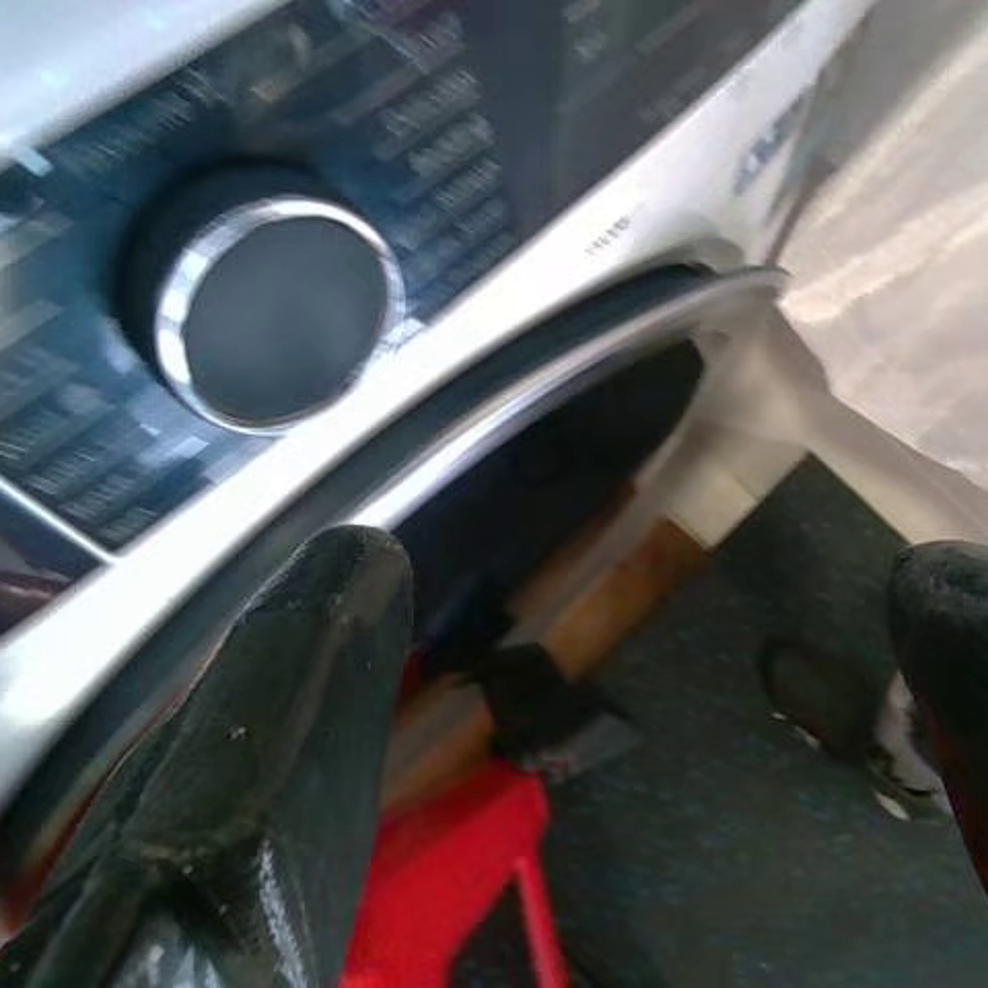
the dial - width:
4.7 cm
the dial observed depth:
16.1 cm
